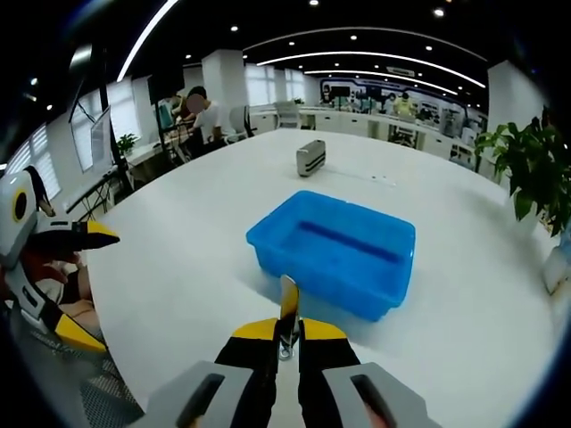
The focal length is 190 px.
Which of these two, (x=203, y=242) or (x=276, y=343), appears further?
(x=203, y=242)

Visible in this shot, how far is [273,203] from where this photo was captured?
1.135 feet

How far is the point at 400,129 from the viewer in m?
3.264

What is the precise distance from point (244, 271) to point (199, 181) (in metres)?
0.364

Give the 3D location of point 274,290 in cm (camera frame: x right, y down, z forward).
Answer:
(-1.5, 7.1, 20.0)

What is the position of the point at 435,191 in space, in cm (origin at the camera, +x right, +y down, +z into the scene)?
(38.0, -9.1, 36.9)

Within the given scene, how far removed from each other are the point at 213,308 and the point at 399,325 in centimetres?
19.9

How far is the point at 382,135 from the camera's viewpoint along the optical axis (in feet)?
10.433

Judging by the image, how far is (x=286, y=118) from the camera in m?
2.393

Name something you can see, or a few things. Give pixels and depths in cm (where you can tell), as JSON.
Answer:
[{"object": "container", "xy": [335, 248], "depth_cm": 24.2}, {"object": "held tweezers", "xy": [289, 302]}]

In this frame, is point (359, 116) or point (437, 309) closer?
point (437, 309)

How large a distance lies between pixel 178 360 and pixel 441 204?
52.8 centimetres

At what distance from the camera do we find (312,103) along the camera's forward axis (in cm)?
510.6

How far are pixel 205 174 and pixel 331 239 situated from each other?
436 millimetres

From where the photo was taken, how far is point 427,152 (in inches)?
65.85

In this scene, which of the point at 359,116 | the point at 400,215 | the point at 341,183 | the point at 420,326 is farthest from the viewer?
the point at 359,116

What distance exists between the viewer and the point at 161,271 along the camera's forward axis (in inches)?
8.84

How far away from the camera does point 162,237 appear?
0.939ft
